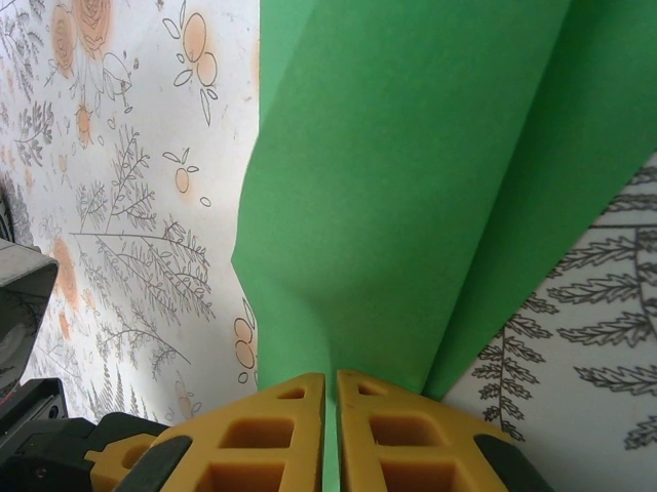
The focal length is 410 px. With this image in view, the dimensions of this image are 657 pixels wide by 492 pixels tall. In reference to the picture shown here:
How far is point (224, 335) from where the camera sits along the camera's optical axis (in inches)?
5.12

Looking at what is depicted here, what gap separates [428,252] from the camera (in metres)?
0.07

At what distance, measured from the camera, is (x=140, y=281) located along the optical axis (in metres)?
0.17

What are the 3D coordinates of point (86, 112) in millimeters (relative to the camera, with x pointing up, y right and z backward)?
(59, -108, -178)

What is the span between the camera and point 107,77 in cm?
15.6

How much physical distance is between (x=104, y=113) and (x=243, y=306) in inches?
4.27

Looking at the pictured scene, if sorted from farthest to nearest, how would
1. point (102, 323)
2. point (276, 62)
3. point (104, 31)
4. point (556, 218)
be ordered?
1. point (102, 323)
2. point (104, 31)
3. point (276, 62)
4. point (556, 218)

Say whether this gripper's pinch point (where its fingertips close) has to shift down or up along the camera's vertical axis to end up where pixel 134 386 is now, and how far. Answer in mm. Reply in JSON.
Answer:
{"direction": "down", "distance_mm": 38}

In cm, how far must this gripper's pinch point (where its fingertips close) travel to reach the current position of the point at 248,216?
4.8

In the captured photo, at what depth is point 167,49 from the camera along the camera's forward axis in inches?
4.77

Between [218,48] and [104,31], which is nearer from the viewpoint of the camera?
[218,48]

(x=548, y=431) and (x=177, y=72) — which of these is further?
(x=177, y=72)

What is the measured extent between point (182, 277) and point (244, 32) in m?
0.09

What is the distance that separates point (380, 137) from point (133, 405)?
0.21 m

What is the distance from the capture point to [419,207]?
0.07 meters

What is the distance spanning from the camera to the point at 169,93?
125mm

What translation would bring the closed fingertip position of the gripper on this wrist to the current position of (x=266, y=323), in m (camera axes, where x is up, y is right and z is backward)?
(0.013, -0.018, -0.015)

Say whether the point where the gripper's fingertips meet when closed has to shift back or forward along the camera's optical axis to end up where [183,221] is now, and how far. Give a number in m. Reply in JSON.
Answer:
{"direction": "forward", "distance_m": 0.041}

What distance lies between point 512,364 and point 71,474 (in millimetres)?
119

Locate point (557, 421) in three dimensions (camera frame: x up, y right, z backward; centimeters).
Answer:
(-2.8, 3.6, -6.3)

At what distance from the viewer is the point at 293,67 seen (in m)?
0.09

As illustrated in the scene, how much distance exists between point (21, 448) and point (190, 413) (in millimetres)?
58

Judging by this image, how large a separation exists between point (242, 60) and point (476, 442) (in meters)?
0.10

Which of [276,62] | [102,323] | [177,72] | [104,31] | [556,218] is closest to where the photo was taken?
[556,218]

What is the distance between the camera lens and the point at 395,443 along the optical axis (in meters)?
0.07

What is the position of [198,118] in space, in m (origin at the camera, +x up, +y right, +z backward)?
(0.037, -0.038, -0.116)

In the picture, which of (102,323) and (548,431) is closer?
(548,431)
